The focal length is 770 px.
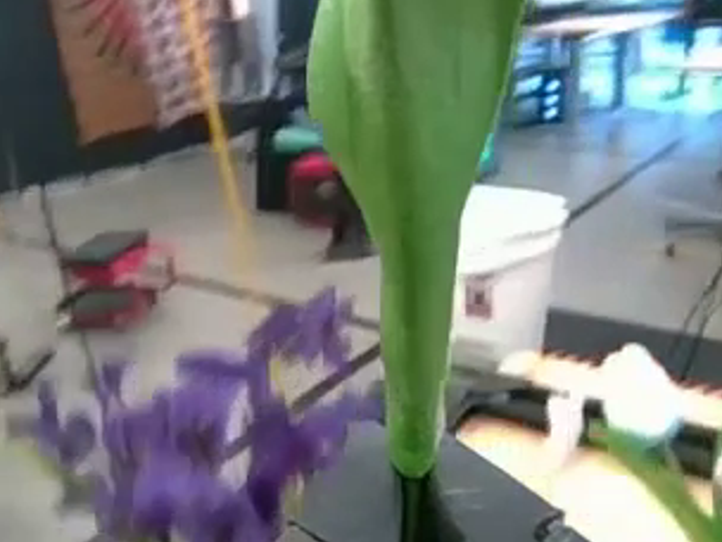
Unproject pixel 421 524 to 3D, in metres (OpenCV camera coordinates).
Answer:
(0.007, 0.029, 0.088)

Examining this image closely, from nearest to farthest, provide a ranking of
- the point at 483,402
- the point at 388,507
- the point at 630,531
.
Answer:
1. the point at 388,507
2. the point at 630,531
3. the point at 483,402

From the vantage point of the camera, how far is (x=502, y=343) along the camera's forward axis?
2691 millimetres

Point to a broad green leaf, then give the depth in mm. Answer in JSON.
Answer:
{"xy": [419, 122], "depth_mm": 84}

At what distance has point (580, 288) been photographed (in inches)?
135.98

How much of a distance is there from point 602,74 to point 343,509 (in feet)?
19.909

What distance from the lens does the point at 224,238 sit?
445.7 cm

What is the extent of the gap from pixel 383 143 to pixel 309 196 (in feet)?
14.850

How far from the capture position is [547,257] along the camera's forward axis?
2.626 meters

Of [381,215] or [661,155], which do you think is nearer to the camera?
[381,215]

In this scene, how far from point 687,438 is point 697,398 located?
12.5 centimetres

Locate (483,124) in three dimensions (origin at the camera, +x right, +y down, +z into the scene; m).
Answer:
(0.013, -0.016, 0.088)

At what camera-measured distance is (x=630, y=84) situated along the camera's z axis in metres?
5.651

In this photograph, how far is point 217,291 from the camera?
12.059ft

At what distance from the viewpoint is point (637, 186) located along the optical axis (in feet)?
16.660

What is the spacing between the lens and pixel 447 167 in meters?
0.086

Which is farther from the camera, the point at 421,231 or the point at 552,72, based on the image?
the point at 552,72
